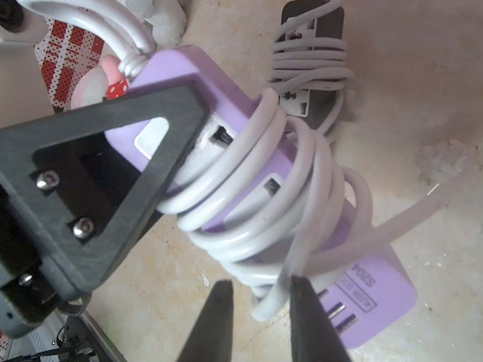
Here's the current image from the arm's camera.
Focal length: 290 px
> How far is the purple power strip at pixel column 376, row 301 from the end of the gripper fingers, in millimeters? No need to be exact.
71
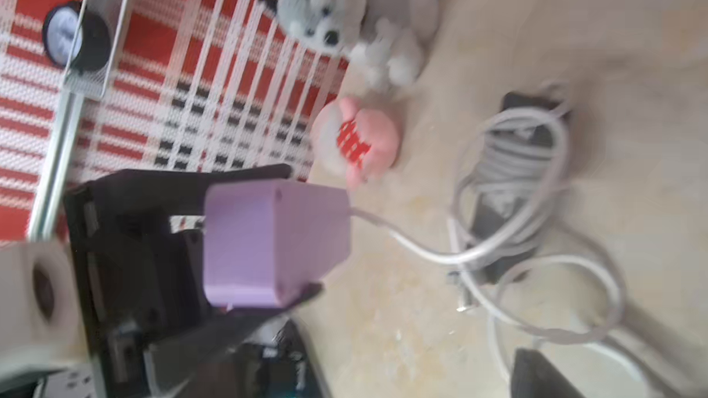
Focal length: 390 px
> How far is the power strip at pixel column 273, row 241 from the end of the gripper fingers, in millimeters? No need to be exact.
83
